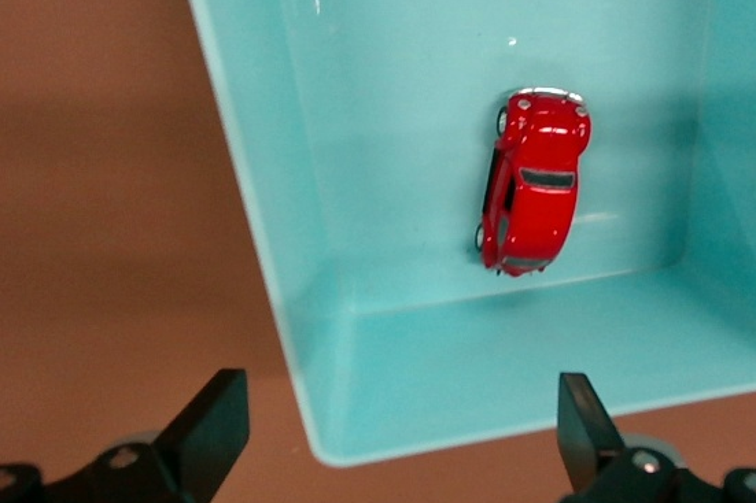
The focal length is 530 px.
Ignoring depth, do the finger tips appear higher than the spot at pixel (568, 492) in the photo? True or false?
true
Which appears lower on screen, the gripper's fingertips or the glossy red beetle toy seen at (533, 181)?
the gripper's fingertips
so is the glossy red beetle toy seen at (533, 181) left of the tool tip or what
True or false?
false
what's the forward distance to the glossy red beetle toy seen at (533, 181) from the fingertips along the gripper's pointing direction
111 mm
